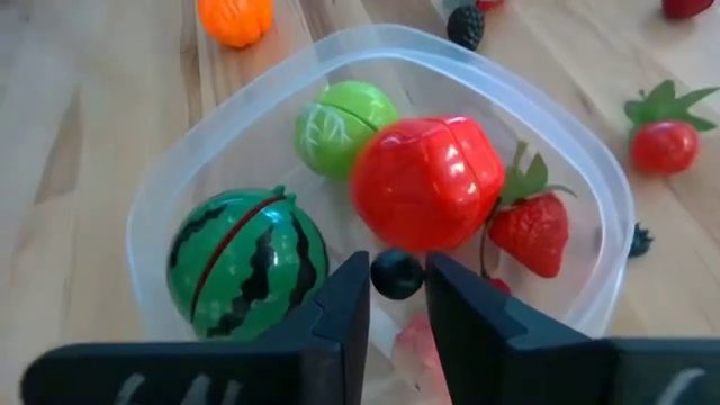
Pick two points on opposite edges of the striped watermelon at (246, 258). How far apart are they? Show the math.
True size ≈ 5.3 cm
Opposite edges: (177, 307), (307, 216)
Size in the image = √((307 - 177)² + (307 - 216)²) = 159 px
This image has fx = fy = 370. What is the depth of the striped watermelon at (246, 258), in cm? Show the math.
Distance = focal length × true size / size in the image = 370 × 5.3 / 159 = 12.3 cm
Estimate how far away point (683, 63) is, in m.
0.190
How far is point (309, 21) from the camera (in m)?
0.270
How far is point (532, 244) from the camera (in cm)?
14.5
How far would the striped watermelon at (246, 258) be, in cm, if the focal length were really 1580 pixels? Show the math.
Distance = focal length × true size / size in the image = 1580 × 5.3 / 159 = 52.7 cm
